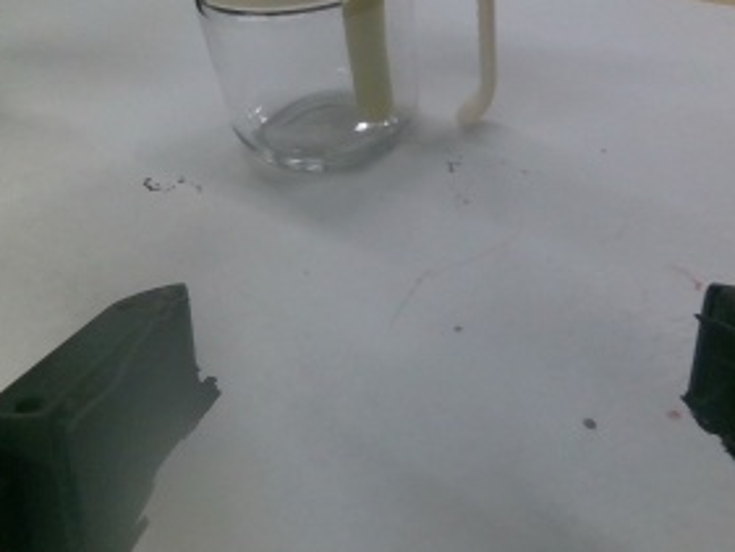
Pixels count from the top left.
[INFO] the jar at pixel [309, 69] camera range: 8.2 in
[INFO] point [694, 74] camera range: 10.6 in
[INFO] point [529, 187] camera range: 8.6 in
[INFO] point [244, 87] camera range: 8.6 in
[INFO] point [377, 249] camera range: 8.0 in
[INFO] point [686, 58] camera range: 11.1 in
